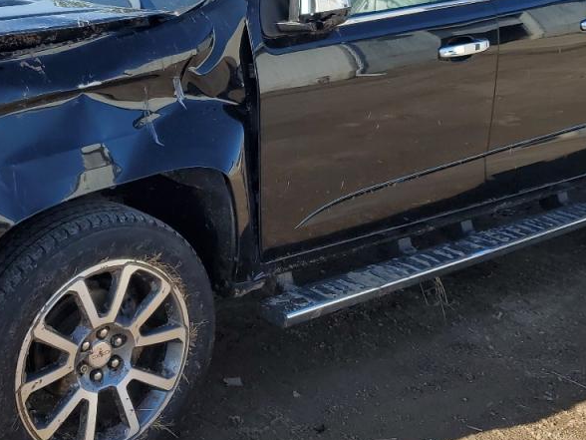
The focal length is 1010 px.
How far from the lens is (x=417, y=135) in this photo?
4.03 metres

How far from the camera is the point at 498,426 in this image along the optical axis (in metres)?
3.84

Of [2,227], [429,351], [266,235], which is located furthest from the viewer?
[429,351]

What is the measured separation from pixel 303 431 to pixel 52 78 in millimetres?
1593

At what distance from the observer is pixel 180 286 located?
3300 millimetres

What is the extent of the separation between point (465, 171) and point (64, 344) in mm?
2005

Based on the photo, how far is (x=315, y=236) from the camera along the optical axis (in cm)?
384

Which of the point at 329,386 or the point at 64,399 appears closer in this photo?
the point at 64,399

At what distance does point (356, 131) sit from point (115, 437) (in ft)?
4.65

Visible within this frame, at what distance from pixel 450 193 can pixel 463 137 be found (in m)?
0.25

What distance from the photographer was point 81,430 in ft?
10.4

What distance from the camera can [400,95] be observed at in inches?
154

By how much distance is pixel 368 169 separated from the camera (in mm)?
3890

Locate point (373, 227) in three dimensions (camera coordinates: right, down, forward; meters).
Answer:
(0.31, 0.03, 4.06)

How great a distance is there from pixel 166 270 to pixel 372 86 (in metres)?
1.12

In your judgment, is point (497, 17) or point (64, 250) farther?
point (497, 17)

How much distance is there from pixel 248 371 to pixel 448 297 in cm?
128

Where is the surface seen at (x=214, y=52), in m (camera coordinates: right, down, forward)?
(-0.26, -0.56, 3.35)

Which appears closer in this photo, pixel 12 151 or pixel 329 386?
pixel 12 151

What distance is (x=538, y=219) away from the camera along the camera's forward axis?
16.3 ft

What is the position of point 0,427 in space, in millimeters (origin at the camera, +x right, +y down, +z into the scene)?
(-852, 604, 2922)

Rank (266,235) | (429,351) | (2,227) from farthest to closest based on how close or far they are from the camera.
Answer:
(429,351) → (266,235) → (2,227)

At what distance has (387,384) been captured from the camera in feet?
13.4
